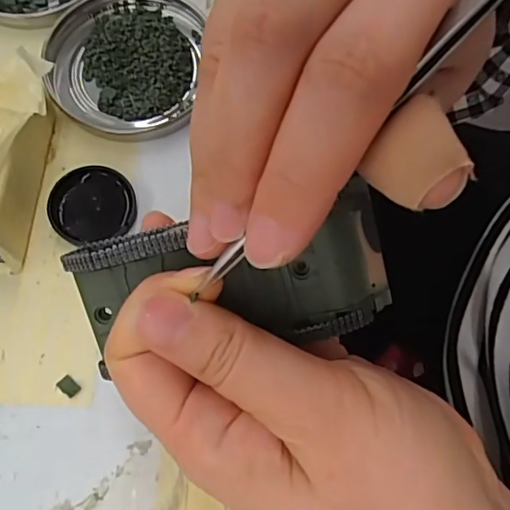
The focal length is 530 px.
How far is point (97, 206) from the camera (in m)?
0.22
